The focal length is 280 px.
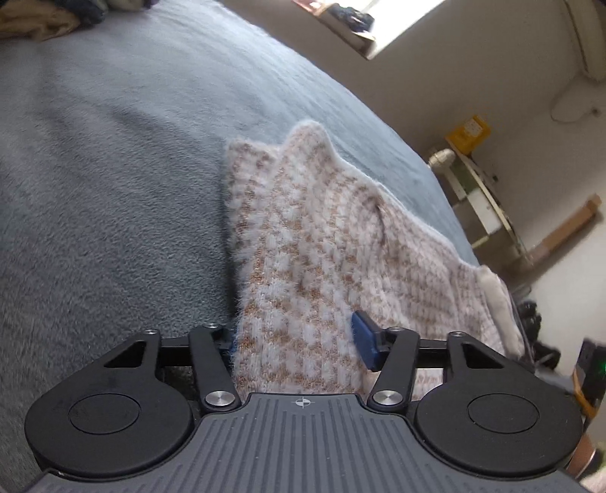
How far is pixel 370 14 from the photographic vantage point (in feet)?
4.743

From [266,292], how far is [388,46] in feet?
5.362

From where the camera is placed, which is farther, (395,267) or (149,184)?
(395,267)

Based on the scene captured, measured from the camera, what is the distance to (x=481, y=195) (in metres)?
1.316

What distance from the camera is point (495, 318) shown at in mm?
510

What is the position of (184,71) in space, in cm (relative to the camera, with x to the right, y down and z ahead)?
(-12.1, -17.8, 22.9)

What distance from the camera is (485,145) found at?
65.75 inches

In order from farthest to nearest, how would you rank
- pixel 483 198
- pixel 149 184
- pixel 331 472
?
pixel 483 198, pixel 149 184, pixel 331 472

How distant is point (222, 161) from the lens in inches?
7.51

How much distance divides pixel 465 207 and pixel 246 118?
1.522m

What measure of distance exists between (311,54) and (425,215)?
120.6 centimetres

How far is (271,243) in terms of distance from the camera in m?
0.137

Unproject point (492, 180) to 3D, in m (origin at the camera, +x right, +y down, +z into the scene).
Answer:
(1.327, -0.460, 1.619)

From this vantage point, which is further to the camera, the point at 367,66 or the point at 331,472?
the point at 367,66

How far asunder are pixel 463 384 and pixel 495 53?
2.067 meters

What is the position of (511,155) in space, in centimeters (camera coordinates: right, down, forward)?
(153.6, -67.1, 158.3)

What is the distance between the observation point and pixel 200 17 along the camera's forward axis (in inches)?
14.58

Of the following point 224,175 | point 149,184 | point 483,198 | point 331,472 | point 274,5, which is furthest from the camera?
point 483,198

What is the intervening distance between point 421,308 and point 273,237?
147 millimetres

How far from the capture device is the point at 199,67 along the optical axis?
0.830 feet

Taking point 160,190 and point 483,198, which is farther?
point 483,198

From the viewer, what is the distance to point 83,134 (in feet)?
0.384

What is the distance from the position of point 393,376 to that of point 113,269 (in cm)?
11.6
